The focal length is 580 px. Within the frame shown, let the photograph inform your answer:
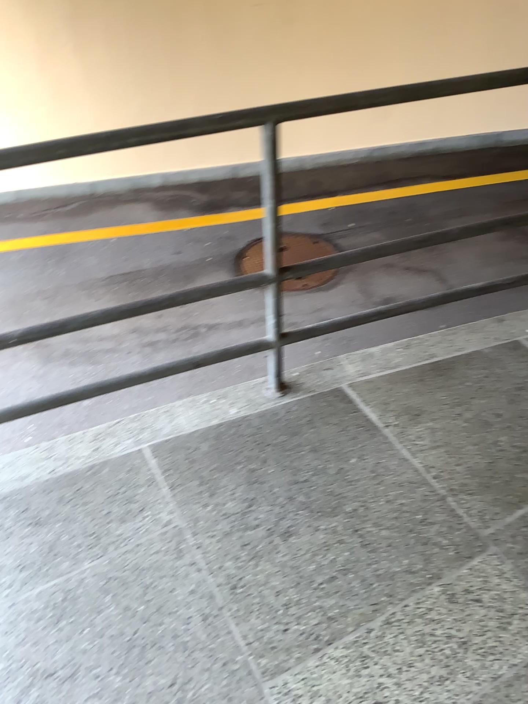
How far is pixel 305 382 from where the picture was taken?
2.05 meters

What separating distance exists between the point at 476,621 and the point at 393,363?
902 millimetres

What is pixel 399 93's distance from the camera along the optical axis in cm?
154

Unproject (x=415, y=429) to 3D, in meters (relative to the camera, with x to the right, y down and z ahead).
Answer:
(0.48, 0.27, 1.83)

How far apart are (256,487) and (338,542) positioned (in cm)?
29

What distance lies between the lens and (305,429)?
6.11 feet

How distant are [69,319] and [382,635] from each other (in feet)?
3.61

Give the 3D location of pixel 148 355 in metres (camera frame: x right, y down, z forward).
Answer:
(-0.67, 0.06, 3.42)

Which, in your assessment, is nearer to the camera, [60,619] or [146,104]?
[60,619]

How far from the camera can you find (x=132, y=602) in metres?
1.45

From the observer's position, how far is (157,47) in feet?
14.7

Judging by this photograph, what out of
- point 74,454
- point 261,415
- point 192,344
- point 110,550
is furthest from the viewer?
point 192,344

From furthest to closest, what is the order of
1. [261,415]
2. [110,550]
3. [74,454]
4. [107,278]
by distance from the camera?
[107,278], [261,415], [74,454], [110,550]

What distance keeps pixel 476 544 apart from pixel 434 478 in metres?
0.22

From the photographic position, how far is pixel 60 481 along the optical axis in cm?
173

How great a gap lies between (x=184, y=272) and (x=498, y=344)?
2601mm

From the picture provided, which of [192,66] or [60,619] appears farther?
[192,66]

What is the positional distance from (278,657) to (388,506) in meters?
0.51

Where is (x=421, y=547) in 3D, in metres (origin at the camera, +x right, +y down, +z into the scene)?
(0.41, 0.53, 1.53)

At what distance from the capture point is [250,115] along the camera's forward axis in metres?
1.33

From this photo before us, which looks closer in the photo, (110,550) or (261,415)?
(110,550)

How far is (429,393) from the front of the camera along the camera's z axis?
194 cm

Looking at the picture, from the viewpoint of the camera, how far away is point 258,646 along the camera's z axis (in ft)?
4.43
